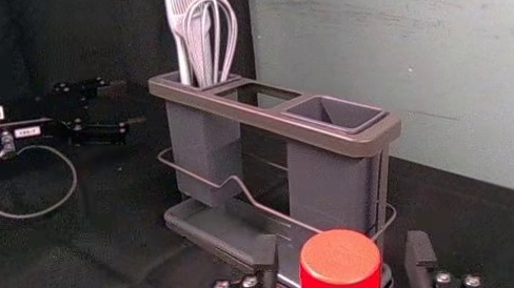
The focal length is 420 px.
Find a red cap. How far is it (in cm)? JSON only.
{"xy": [342, 281], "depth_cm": 13.5}
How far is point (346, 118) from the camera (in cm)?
32.4
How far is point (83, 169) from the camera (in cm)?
54.7
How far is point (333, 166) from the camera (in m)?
0.290
